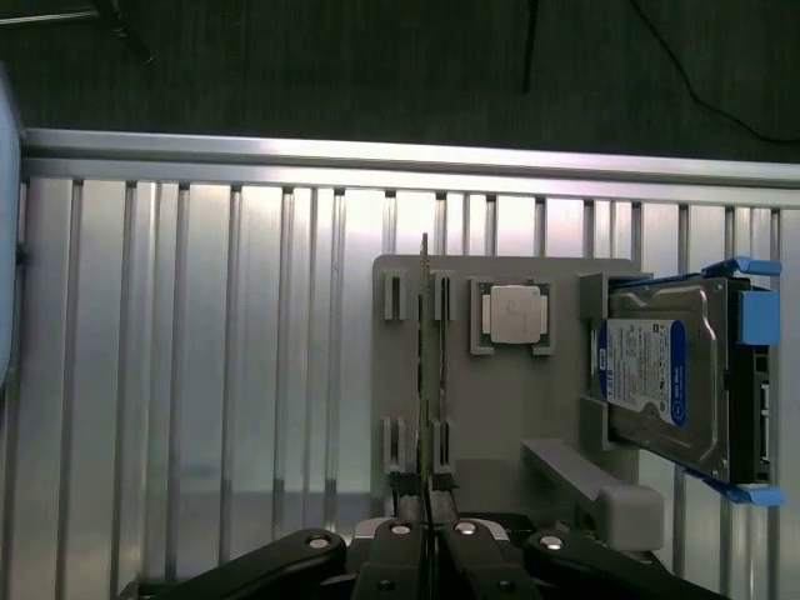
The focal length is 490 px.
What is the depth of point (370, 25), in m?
1.264
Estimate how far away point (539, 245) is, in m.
0.393
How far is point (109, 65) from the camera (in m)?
1.208
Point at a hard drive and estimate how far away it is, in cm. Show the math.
Position in the image: (681, 375)
Endpoints: (679, 464), (687, 277)
Apparent size = sqrt((687 - 679)^2 + (464 - 277)^2) = 187 px
True size ≈ 10.4 cm
Distance from the camera = focal length * true size / apparent size = 490 * 10.4 / 187 = 27.3 cm
